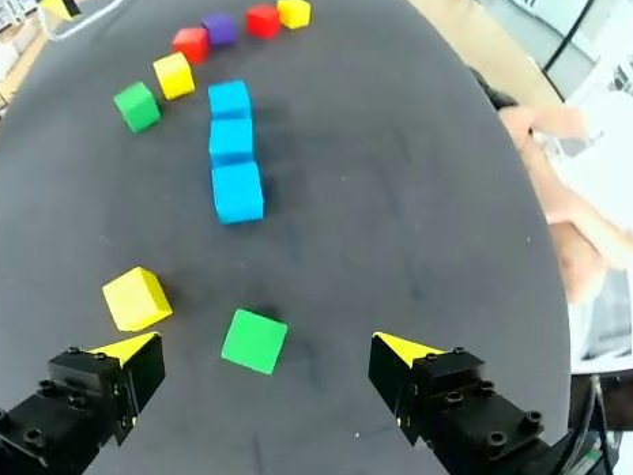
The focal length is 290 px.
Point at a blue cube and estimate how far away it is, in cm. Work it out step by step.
Position in the image: (238, 202)
Edges: (233, 165), (242, 220)
Size in the image = sqrt((242 - 233)^2 + (220 - 165)^2) = 56 px
Physical size: about 3.7 cm
Distance from the camera = focal length * physical size / size in the image = 290 * 3.7 / 56 = 19.2 cm
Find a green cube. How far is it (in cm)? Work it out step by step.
Position in the image: (255, 338)
Edges: (227, 332), (279, 350)
Size in the image = sqrt((279 - 227)^2 + (350 - 332)^2) = 55 px
Physical size: about 3.0 cm
Distance from the camera = focal length * physical size / size in the image = 290 * 3.0 / 55 = 15.8 cm
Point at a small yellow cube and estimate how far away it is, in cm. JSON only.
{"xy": [293, 8], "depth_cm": 26.7}
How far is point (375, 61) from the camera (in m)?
0.272
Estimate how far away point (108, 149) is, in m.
0.223
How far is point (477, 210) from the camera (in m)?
0.214
